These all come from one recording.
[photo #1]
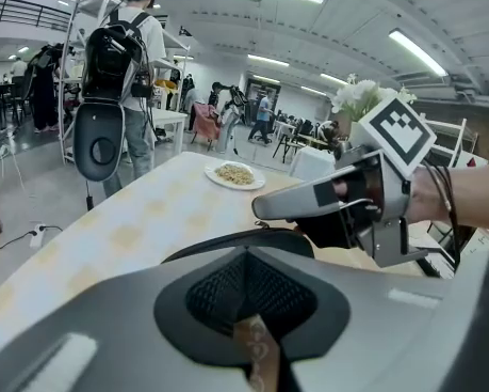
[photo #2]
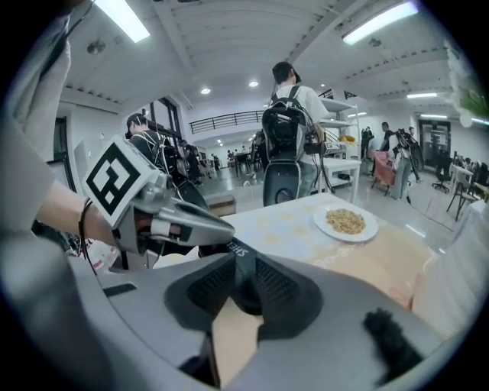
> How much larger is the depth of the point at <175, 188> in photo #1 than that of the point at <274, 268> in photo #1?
about 208 millimeters
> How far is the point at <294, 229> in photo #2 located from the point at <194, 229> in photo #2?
about 210 millimeters
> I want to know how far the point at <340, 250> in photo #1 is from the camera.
about 241 millimeters
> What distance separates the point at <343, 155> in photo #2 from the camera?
about 2205 millimeters
